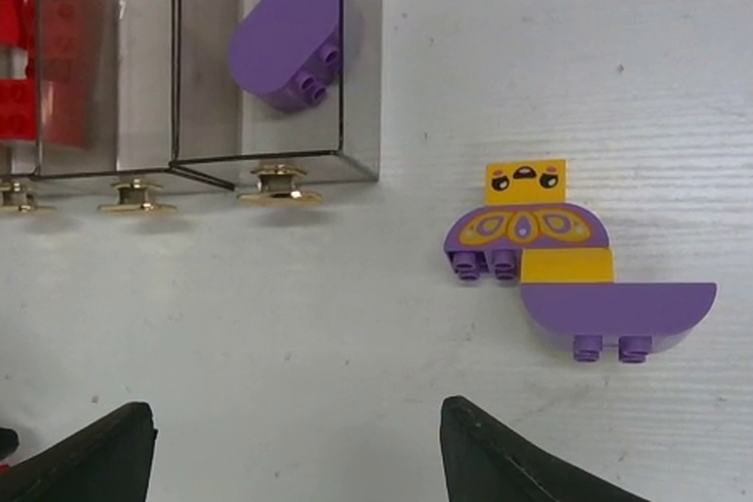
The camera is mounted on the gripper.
If only the right half of the picture were blacked out, would the yellow lego located at (518, 181) be mostly blacked out too?
A. yes
B. no
A. yes
Suppose the camera faces due south. Is the yellow lego located at (518, 181) on the west or east side of the purple lego located at (285, 47)?
A. east
B. west
B. west
If the yellow brick located at (544, 266) started tipping sideways toward the purple lego located at (285, 47), which side of the yellow brick located at (544, 266), right or left as the camera sees it, would need a brace?
A. left
B. right
A. left
If this photo were rotated 180 degrees, which would then sit nearer the bottom edge, the yellow brick located at (544, 266) or the yellow lego located at (518, 181)?
A. the yellow lego
B. the yellow brick
A. the yellow lego
